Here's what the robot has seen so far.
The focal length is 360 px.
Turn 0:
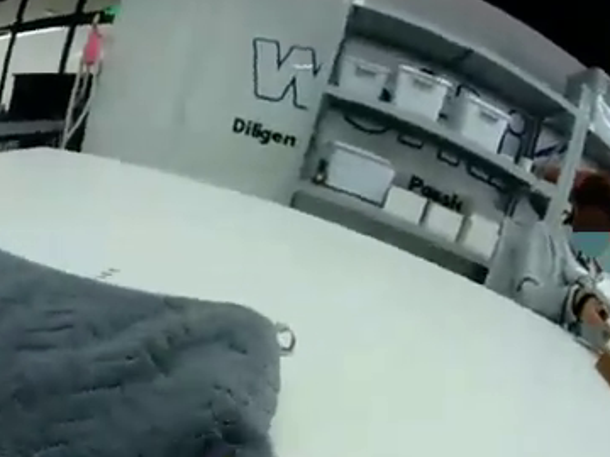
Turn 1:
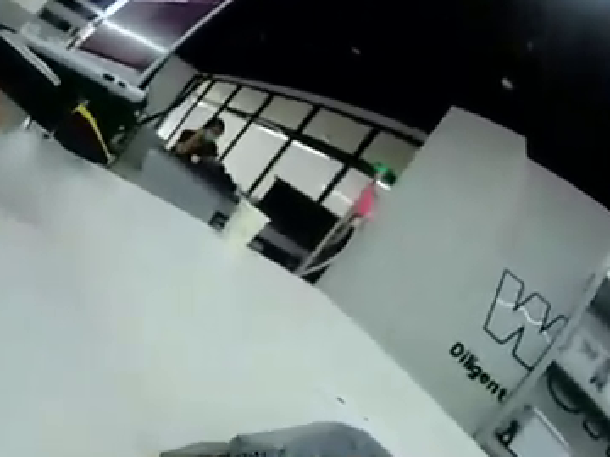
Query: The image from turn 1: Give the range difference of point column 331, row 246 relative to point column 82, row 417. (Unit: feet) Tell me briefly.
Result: 9.0 feet behind.
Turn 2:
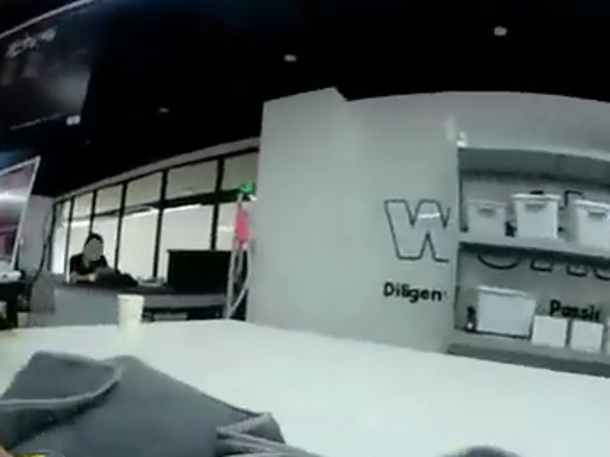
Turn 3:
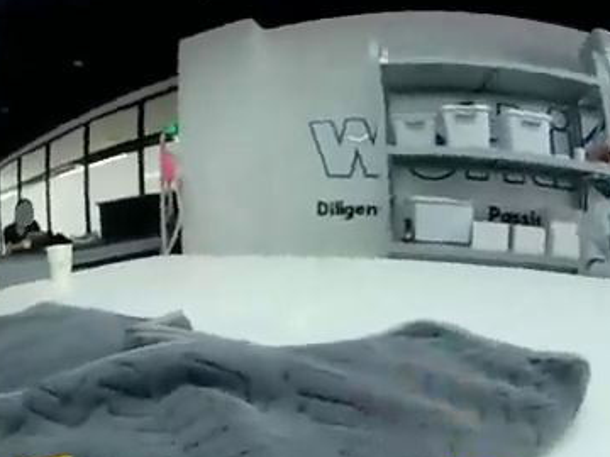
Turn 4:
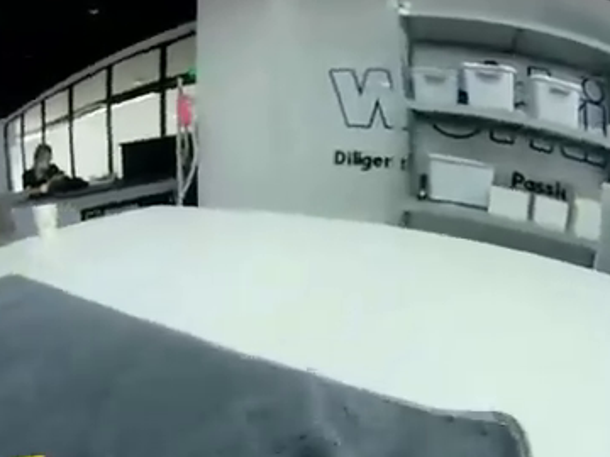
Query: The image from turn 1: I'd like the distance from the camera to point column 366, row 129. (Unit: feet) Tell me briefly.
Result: Maybe 13.8 feet.
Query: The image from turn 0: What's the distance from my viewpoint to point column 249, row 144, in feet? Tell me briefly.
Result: It's roughly 8.2 feet from the lens.
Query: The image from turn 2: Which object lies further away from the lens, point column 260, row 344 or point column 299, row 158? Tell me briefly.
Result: Point column 299, row 158 is more distant.
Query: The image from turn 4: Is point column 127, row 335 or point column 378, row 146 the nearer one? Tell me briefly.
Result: Point column 127, row 335 is closer to the camera.
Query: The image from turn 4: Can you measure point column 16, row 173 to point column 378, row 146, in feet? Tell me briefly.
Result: Approximately 22.4 feet.
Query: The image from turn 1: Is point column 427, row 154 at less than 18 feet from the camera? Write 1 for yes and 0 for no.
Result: 1
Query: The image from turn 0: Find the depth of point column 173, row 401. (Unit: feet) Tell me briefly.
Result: It's roughly 0.4 feet from the lens.
